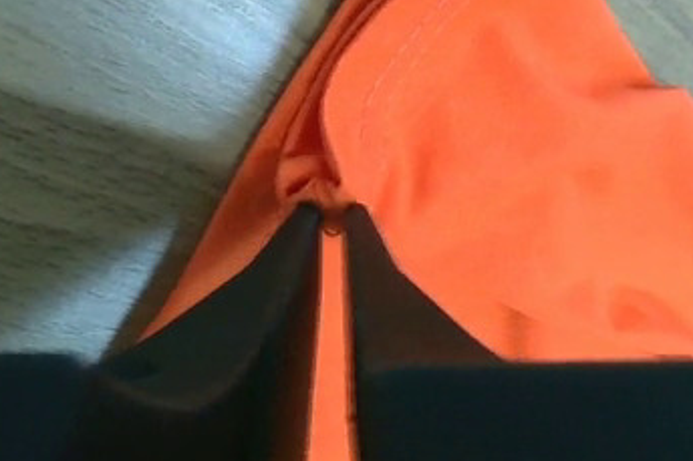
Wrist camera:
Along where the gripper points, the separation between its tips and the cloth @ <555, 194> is 31 mm.
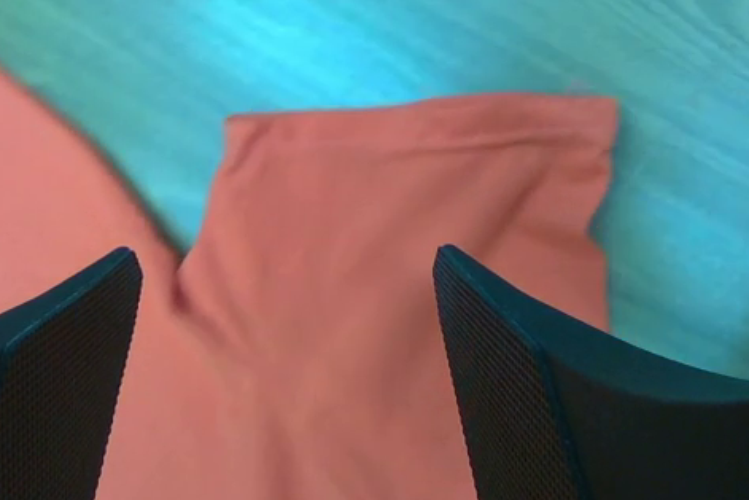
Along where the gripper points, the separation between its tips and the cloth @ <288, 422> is 7 mm.
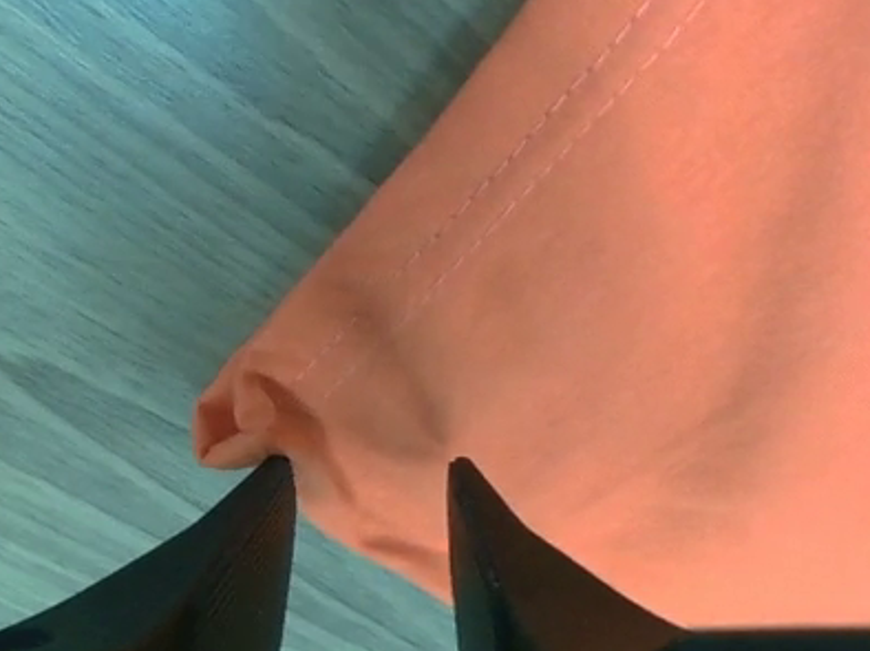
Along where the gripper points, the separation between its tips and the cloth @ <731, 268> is 16 mm.
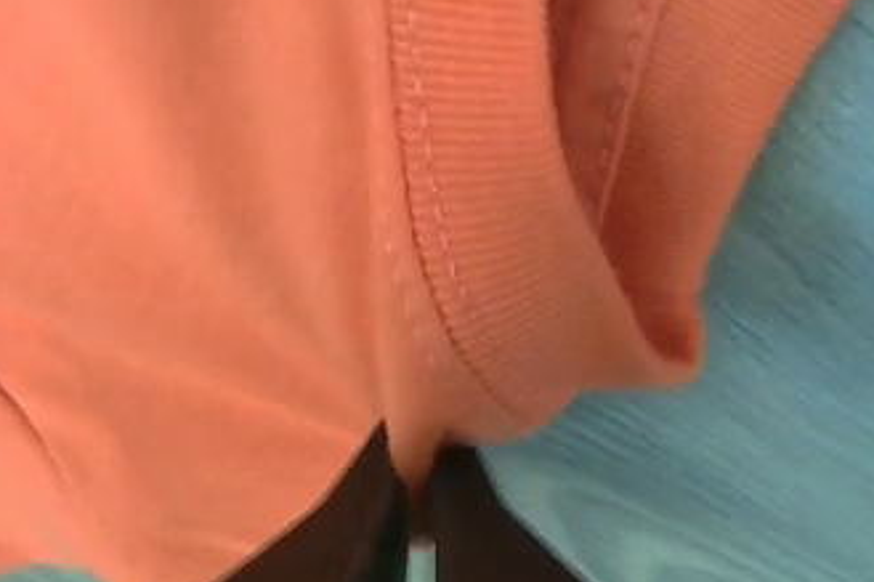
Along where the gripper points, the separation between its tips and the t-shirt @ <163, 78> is 23 mm.
